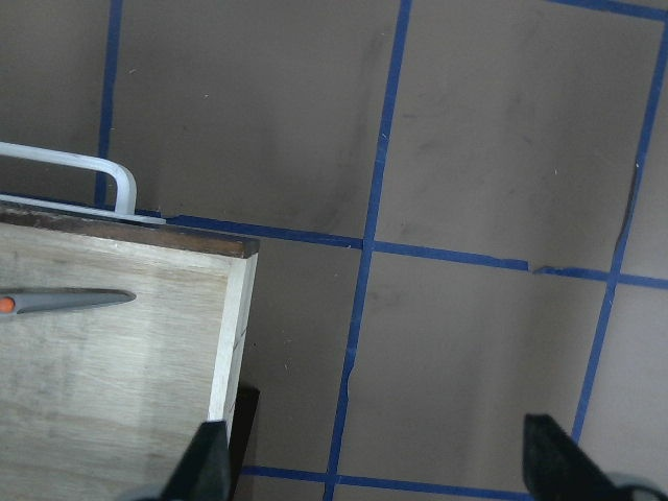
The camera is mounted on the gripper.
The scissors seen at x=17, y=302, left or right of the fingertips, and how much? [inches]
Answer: 8.9 inches to the left
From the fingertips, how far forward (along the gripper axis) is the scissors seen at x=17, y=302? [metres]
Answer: 0.161 metres
